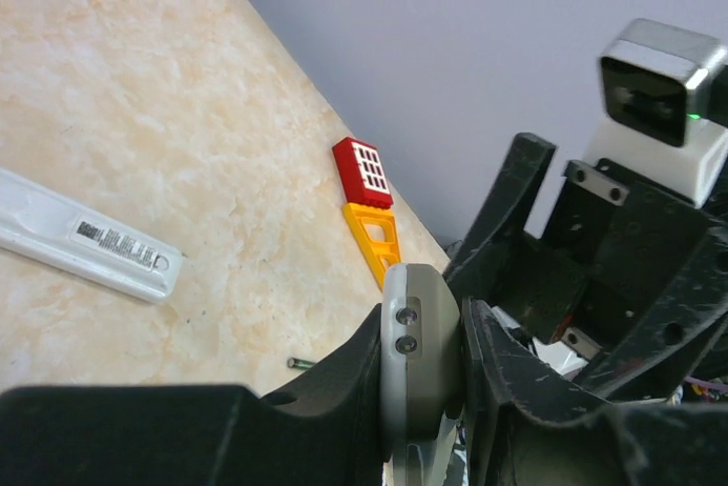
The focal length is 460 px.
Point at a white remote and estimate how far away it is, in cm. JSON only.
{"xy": [37, 223], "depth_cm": 29.6}
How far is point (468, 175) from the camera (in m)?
0.777
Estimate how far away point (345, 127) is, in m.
0.701
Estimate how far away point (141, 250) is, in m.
0.341
